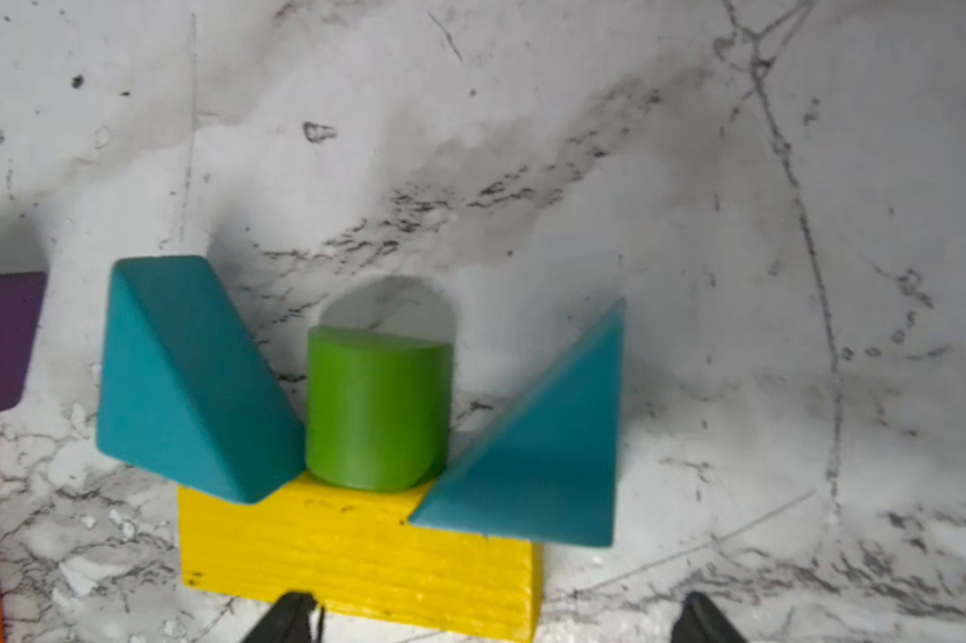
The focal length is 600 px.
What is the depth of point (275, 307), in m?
0.154
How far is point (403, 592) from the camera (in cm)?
13.5
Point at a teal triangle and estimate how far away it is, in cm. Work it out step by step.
Pixel: (200, 420)
Edge pixels: (197, 488), (215, 277)
Size in pixels = sqrt((215 - 197)^2 + (488 - 277)^2) = 212 px
Physical size: about 4.7 cm
Depth = focal length * physical size / size in pixels = 600 * 4.7 / 212 = 13.3 cm
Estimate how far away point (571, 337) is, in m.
0.136
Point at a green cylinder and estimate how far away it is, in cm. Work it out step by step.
Pixel: (378, 376)
Edge pixels: (307, 406), (449, 413)
Size in pixels = sqrt((449 - 307)^2 + (413 - 406)^2) = 142 px
Physical size: about 3.2 cm
Depth = focal length * physical size / size in pixels = 600 * 3.2 / 142 = 13.5 cm
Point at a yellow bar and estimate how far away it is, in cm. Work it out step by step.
Pixel: (324, 539)
Edge pixels: (348, 613), (368, 492)
Size in pixels = sqrt((368 - 348)^2 + (613 - 492)^2) = 123 px
Physical size: about 2.8 cm
Depth = focal length * physical size / size in pixels = 600 * 2.8 / 123 = 13.7 cm
